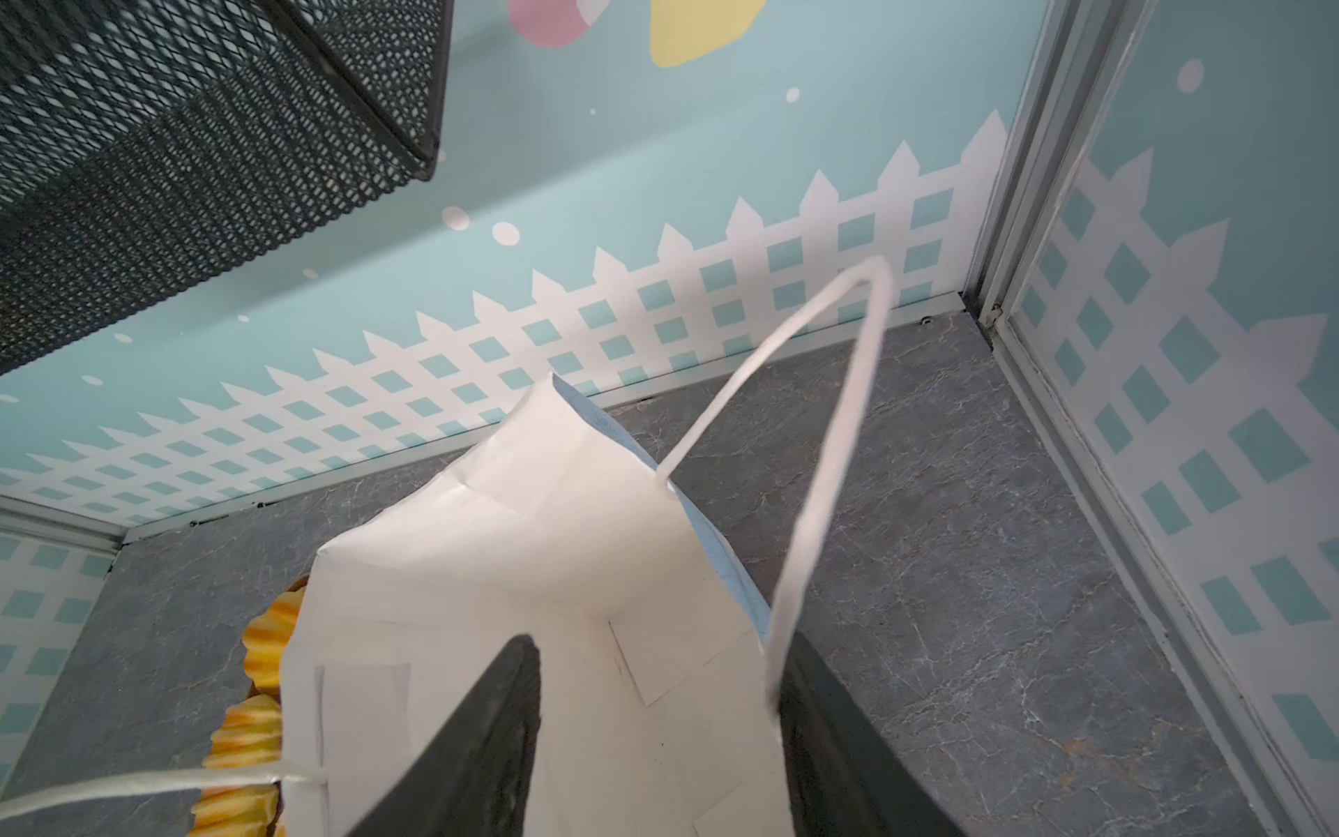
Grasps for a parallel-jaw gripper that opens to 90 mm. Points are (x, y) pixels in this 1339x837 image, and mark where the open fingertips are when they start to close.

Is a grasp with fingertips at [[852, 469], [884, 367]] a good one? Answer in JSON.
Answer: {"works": false, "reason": "slips"}

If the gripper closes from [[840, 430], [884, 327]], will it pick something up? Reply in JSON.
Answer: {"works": true}

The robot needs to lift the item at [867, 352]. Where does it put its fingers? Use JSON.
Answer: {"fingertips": [[838, 372], [888, 379]]}

